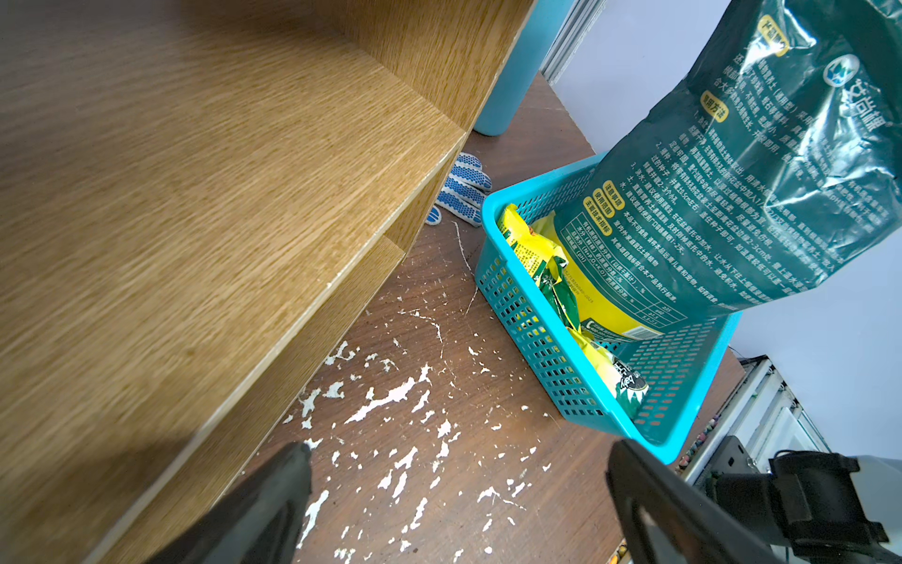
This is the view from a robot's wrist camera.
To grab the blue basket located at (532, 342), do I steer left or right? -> The answer is right.
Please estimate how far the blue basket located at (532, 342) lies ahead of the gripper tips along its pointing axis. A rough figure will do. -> About 20 centimetres, forward only.
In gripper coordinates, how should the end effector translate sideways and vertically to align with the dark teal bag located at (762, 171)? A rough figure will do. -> You'd move 23 centimetres right and 5 centimetres up.
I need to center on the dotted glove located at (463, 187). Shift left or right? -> Right, I think.
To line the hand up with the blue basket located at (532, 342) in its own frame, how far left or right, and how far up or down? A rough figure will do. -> It's 8 centimetres right and 12 centimetres down in the gripper's frame.
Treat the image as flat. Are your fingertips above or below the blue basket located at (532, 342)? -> In the image, the fingertips are below the blue basket located at (532, 342).
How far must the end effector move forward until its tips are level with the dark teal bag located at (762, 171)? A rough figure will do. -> 18 centimetres more.
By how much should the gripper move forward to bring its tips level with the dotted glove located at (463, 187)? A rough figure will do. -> I'd say 39 centimetres.
